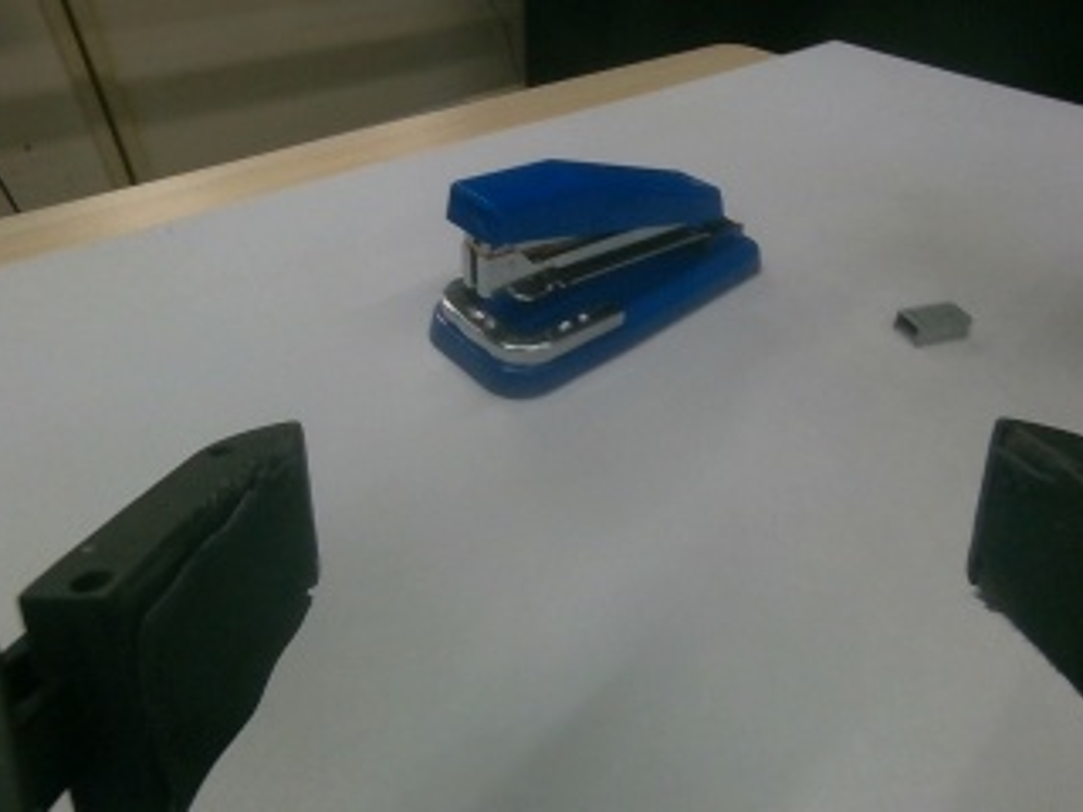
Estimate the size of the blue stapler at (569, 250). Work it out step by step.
True size: about 11.0 cm
Opposite edges: (432, 324), (697, 182)
Size in the image = sqrt((697 - 432)^2 + (324 - 182)^2) = 301 px
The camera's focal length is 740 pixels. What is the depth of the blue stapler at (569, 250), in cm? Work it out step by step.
Distance = focal length * true size / size in the image = 740 * 11.0 / 301 = 27.0 cm
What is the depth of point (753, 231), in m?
0.328
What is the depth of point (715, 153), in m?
0.393
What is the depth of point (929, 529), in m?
0.201
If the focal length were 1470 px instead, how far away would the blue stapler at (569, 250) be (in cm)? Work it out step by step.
Distance = focal length * true size / size in the image = 1470 * 11.0 / 301 = 53.7 cm
